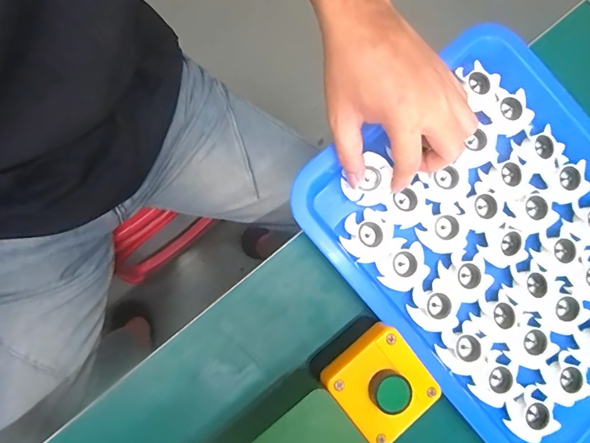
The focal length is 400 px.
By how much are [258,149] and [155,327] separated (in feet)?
2.218

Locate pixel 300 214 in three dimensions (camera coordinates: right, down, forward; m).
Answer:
(0.004, -0.006, 0.332)

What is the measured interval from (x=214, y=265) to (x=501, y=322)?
0.896 metres

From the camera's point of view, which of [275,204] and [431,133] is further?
[275,204]

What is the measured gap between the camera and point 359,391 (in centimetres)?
29.9

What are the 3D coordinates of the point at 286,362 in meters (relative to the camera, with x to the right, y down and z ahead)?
(-0.007, 0.121, 0.346)

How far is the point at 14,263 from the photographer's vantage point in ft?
1.416

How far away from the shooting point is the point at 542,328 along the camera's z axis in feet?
1.222

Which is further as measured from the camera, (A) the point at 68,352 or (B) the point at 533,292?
(A) the point at 68,352

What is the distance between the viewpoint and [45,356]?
0.481 meters

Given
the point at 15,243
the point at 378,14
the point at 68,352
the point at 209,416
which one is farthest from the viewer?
the point at 68,352

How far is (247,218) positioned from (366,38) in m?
0.364

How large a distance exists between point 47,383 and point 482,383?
48.7cm

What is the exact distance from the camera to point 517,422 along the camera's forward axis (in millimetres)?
360

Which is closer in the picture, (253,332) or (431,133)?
(431,133)

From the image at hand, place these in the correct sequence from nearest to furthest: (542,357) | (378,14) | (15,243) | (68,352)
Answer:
(378,14)
(542,357)
(15,243)
(68,352)

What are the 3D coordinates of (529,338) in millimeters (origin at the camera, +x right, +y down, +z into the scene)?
(207, 103, 370)

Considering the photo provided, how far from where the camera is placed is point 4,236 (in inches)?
16.40

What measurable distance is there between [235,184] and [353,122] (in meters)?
0.267

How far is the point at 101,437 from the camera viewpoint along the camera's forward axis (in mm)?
327

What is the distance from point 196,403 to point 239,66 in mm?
523

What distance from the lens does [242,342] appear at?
342 mm

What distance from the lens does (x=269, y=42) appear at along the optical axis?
24.87 inches
